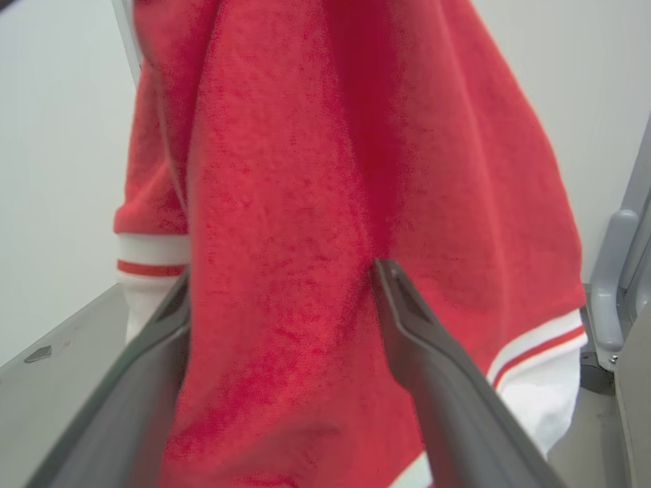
Prompt: In this picture, how far from the camera is pixel x=110, y=4? A rough figure will do.
Response: Approx. 0.71 metres.

Prompt: What's the distance to pixel x=569, y=115 from the camera position? A rough figure will do.
Response: Approx. 0.66 metres.

Prompt: Estimate how far from the lens pixel x=580, y=17 is. A rough figure will do.
Response: Approx. 0.60 metres.

Prompt: Checking: how far is pixel x=110, y=4 from pixel x=103, y=246? A rough figure will do.
Response: Approx. 0.49 metres.

Prompt: farther from camera: pixel x=419, y=361 than pixel x=61, y=255?
Response: No.

Prompt: What distance is pixel x=89, y=185 from the camera at? A rough figure will do.
Response: Approx. 0.74 metres.

